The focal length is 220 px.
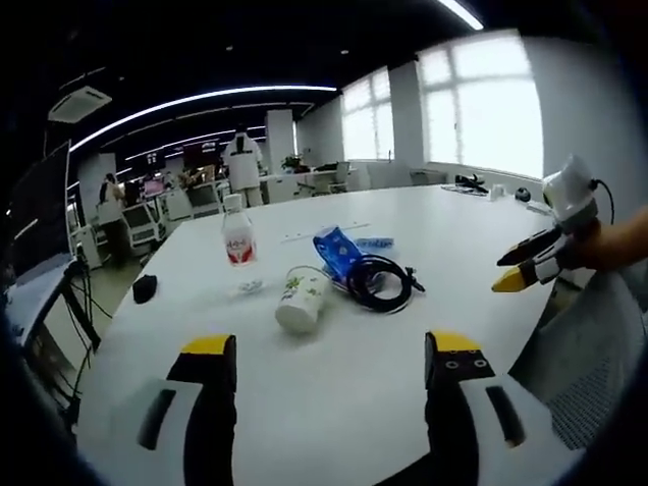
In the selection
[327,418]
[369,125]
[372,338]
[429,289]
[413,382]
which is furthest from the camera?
[369,125]

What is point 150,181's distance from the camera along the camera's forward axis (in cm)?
243.8

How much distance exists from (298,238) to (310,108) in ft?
21.362

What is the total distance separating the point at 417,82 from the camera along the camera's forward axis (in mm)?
2273

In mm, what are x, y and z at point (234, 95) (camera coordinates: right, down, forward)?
(-2092, -3396, 3788)

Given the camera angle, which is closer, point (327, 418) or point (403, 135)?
point (327, 418)

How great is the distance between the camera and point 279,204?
110.4 cm

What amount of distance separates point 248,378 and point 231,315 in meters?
0.131

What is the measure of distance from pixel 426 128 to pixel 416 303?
3.064 m

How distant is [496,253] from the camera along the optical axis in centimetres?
42.1

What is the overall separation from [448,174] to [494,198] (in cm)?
148.9

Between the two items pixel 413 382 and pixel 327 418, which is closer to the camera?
pixel 327 418

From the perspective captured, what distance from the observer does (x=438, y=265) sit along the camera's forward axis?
0.409 meters

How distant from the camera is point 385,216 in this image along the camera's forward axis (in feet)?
2.492

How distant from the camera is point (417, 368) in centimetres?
19.9

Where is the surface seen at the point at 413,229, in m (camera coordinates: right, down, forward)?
(0.272, -0.040, 0.617)

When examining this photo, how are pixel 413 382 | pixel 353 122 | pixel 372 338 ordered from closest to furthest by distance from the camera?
pixel 413 382 < pixel 372 338 < pixel 353 122

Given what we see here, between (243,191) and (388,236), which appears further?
(243,191)

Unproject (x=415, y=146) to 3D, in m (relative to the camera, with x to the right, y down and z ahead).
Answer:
(1.354, -1.448, 2.774)

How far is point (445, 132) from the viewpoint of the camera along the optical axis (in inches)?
88.15

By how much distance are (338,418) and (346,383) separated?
4.5 centimetres

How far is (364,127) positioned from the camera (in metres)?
3.870

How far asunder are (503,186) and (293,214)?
1625 mm
